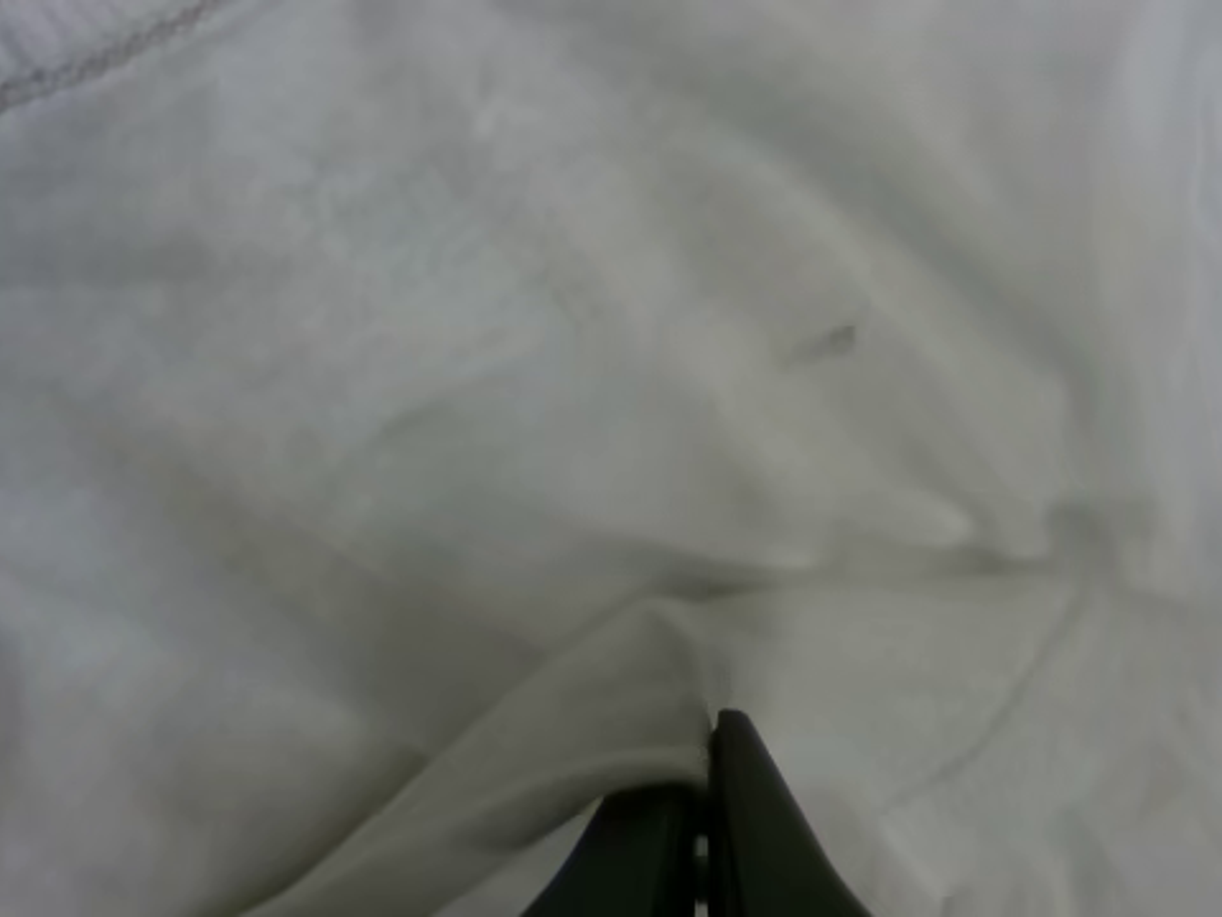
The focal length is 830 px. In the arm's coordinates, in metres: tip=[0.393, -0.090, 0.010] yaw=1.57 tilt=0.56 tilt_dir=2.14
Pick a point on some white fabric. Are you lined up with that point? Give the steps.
White fabric: pixel (558, 370)
Where the gripper would land: (641, 692)
Gap right in the picture ≈ -0.009 m
Gap up in the picture ≈ 0.043 m
Picture right, in the arm's axes = (cos(yaw), sin(yaw)) = (cos(1.57), sin(1.57)) = (0.001, 1.000)
Picture up, in the arm's axes = (-sin(yaw), cos(yaw)) = (-1.000, 0.001)
Move = gap right · picture right + gap up · picture up = -0.009 · (0.001, 1.000) + 0.043 · (-1.000, 0.001) = (-0.043, -0.009) m
Goal = tip + move = (0.393, -0.090) + (-0.043, -0.009) = (0.350, -0.099) m
Distance to move = √((-0.043)² + (-0.009)²) = 0.044 m
Lined up (within 0.02 m)? 0.044 ≥ 0.02, so no
